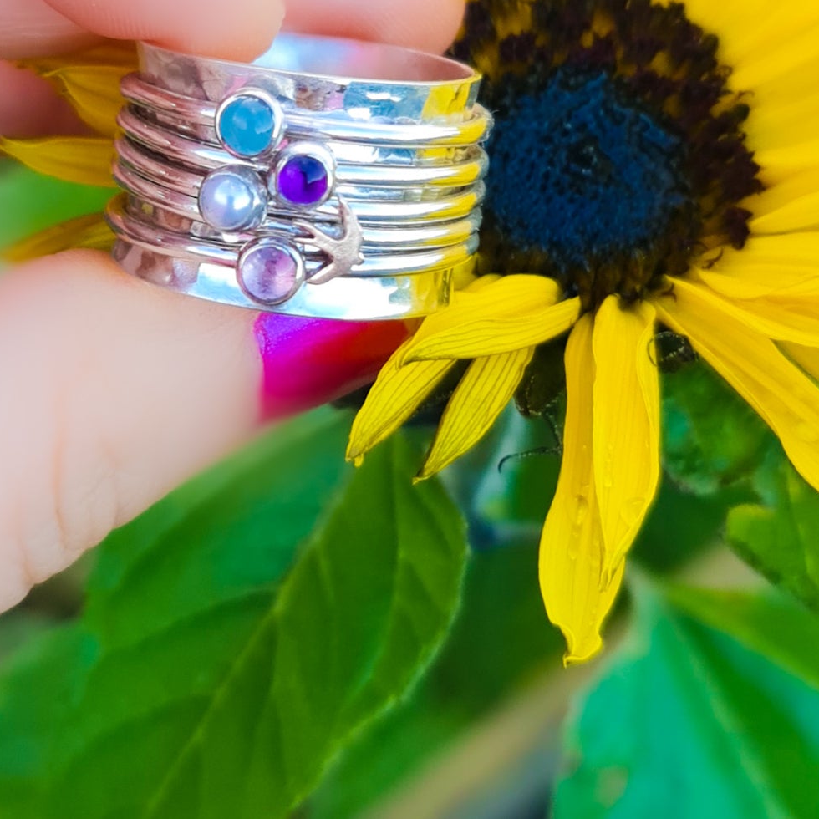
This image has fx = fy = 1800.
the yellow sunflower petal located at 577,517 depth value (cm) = 11
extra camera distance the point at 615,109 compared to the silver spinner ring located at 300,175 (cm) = 2
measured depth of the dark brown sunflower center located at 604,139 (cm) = 13
